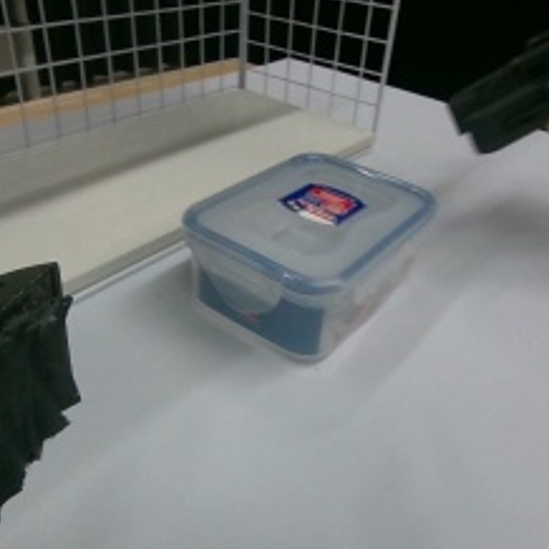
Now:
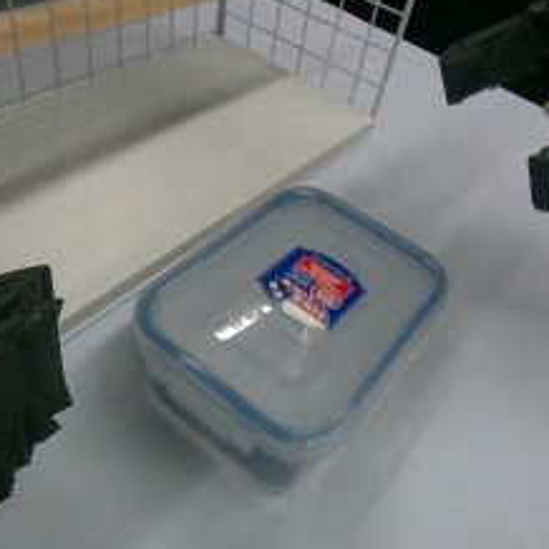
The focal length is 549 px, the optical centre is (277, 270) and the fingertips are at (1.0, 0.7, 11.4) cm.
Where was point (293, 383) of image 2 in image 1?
[311, 253]
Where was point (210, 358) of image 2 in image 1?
[243, 240]
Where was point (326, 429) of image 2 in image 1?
[338, 277]
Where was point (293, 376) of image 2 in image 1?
[310, 249]
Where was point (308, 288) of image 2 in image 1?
[319, 204]
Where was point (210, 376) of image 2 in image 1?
[243, 249]
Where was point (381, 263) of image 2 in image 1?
[378, 191]
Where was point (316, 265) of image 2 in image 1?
[324, 192]
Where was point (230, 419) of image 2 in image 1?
[259, 276]
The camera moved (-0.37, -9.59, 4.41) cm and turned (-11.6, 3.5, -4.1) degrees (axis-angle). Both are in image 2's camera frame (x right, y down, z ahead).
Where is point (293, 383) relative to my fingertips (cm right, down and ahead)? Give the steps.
In image 1: (311, 253)
Lens distortion: small
Without the rotation = (311, 253) rotated by (11.6, -3.5, 4.1) degrees = (283, 141)
Disparity in y = 141 - 383 = -242 px
Pixels from centre = 141 - 270 = -129 px
Depth = (focal length · move down - pixels from centre · move ahead) / disparity = (549 · (-9.59) - (-129) · 4.41) / (-242) = (-5264.91 - (-568.89)) / (-242) = -4696.02 / (-242) = 19.4 cm
Right of the camera = (x - centre x) · depth / focal length = (293 - 277) · 19.4 / 549 = 0.6 cm
Down from the camera = (y - centre y) · depth / focal length = (383 - 270) · 19.4 / 549 = 4.0 cm
From the fingertips = (right, down, depth) - fingertips = (0.6, 4.0, 19.4) - (1.0, 0.7, 11.4) = (-0.4, 3.3, 8.0) cm
Would the fingertips close on that exact spot? no
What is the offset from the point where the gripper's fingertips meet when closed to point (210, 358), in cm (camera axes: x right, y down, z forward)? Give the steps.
In image 1: (243, 240)
Lens distortion: small
Without the rotation = (243, 240) rotated by (11.6, -3.5, 4.1) degrees = (214, 122)
Disparity in y = 122 - 358 = -236 px
Pixels from centre = 122 - 270 = -148 px
Depth = (focal length · move down - pixels from centre · move ahead) / disparity = (549 · (-9.59) - (-148) · 4.41) / (-236) = (-5264.91 - (-652.68)) / (-236) = -4612.23 / (-236) = 19.5 cm
Right of the camera = (x - centre x) · depth / focal length = (210 - 277) · 19.5 / 549 = -2.4 cm
Down from the camera = (y - centre y) · depth / focal length = (358 - 270) · 19.5 / 549 = 3.1 cm
From the fingertips = (right, down, depth) - fingertips = (-2.4, 3.1, 19.5) - (1.0, 0.7, 11.4) = (-3.4, 2.4, 8.1) cm
Would the fingertips close on that exact spot? no
